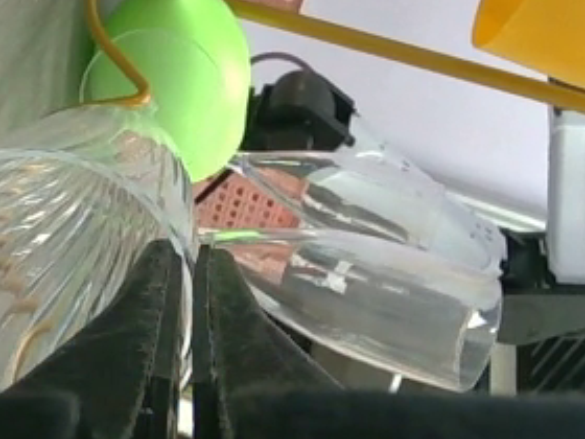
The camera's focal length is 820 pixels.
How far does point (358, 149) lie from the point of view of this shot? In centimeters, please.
~73.4 centimeters
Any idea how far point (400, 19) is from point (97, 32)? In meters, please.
~0.727 meters
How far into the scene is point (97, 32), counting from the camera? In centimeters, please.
~31.1 centimeters
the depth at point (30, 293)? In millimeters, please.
~158 millimeters
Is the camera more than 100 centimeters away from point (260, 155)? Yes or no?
no
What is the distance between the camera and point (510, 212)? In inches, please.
~45.2 inches
